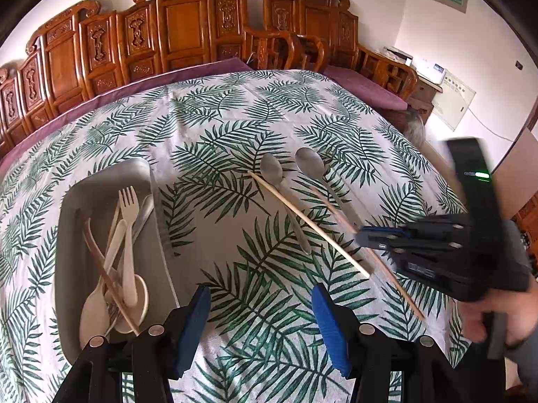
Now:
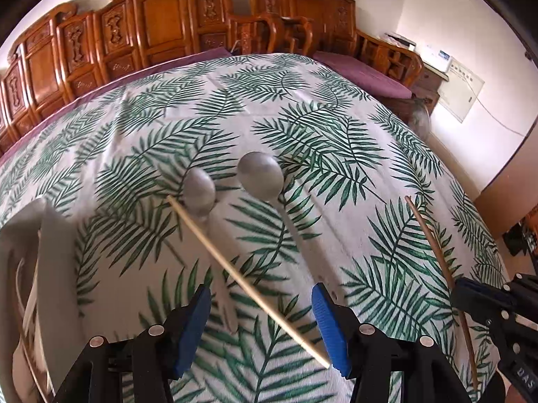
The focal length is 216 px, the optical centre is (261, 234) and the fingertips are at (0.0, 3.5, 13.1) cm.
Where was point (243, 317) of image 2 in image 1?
[313, 245]
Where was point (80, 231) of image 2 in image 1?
[165, 193]
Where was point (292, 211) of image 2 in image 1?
[332, 186]
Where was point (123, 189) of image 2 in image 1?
[203, 165]
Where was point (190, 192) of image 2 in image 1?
[267, 170]
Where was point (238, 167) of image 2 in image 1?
[295, 156]
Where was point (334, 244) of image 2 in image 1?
[359, 206]
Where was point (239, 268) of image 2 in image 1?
[307, 216]
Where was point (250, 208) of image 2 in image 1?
[306, 183]
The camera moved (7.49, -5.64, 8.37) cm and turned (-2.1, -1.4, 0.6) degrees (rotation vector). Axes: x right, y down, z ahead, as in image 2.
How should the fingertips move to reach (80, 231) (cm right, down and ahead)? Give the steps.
In image 1: (165, 193)
Lens distortion: too large to triangulate
Estimated depth ≈ 16.7 cm
Right of the camera ≈ -19.1 cm
Down from the camera ≈ -0.3 cm
From the fingertips = (right, down, depth) - fingertips = (-19.1, -0.3, 16.7) - (0.0, 3.5, 13.1) = (-19.1, -3.8, 3.6) cm
If I closed now, would that point be between the fingertips? no
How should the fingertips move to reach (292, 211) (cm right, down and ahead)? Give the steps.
In image 1: (332, 186)
Lens distortion: too large to triangulate
Estimated depth ≈ 19.1 cm
Right of the camera = (x - centre x) × depth / focal length = (292 - 261) × 19.1 / 216 = 2.7 cm
Down from the camera = (y - centre y) × depth / focal length = (211 - 234) × 19.1 / 216 = -2.0 cm
From the fingertips = (right, down, depth) - fingertips = (2.7, -2.0, 19.1) - (0.0, 3.5, 13.1) = (2.7, -5.5, 6.0) cm
If I closed now, would that point be between the fingertips? no
